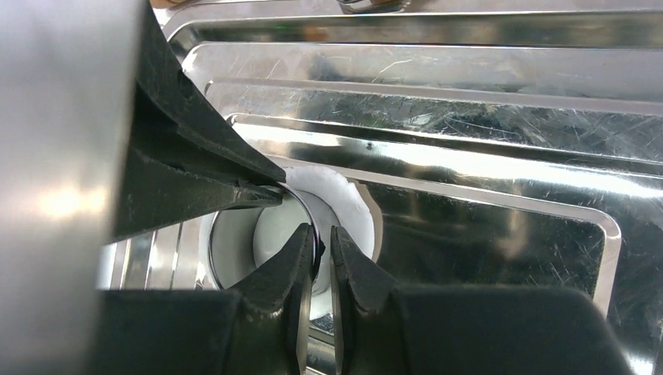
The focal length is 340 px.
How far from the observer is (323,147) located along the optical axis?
0.583 ft

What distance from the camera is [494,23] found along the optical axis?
15.0 centimetres

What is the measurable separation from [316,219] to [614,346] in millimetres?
140

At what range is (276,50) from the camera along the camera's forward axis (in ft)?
0.636

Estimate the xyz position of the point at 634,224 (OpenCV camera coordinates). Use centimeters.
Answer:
(11.3, 1.4, 12.7)

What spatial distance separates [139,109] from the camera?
0.080 m

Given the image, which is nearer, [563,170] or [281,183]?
[563,170]

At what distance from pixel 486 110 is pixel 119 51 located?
13.6cm

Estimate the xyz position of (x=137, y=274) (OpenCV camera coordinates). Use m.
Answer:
(-0.132, 0.059, 0.231)

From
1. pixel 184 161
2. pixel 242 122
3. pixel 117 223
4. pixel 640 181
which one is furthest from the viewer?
pixel 242 122

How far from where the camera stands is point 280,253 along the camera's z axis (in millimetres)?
105

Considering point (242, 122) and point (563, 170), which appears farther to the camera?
point (242, 122)

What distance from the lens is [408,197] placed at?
16.0cm

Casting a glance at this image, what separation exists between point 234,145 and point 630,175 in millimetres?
148

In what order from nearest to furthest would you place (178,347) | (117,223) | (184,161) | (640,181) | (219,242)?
(178,347) → (117,223) → (184,161) → (640,181) → (219,242)

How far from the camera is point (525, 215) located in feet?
0.461

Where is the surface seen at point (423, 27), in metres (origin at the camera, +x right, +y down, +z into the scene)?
(0.043, -0.076, 0.161)

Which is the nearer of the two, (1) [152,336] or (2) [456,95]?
(1) [152,336]

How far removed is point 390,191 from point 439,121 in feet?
0.128

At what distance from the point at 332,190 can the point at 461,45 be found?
0.290ft

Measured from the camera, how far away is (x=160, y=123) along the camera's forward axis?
0.292 feet

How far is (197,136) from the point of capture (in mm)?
101

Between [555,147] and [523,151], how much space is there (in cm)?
1.1
